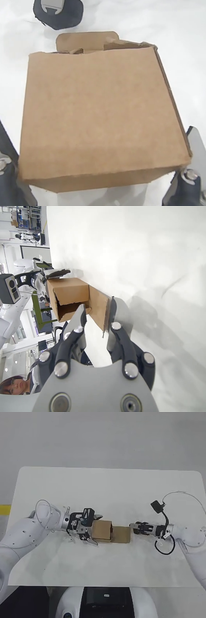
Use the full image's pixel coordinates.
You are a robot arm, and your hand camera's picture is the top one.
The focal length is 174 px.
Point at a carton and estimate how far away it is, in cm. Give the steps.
Position in the image: (96, 106)
Opposite edges: (22, 117), (174, 101)
Apparent size = √((174 - 22)² + (117 - 101)²) = 153 px
Physical size ≈ 8.1 cm
Distance from the camera = focal length · physical size / apparent size = 174 · 8.1 / 153 = 9.2 cm
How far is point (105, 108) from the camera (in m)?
0.090
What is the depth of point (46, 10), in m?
0.180
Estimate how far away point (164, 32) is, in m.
0.240
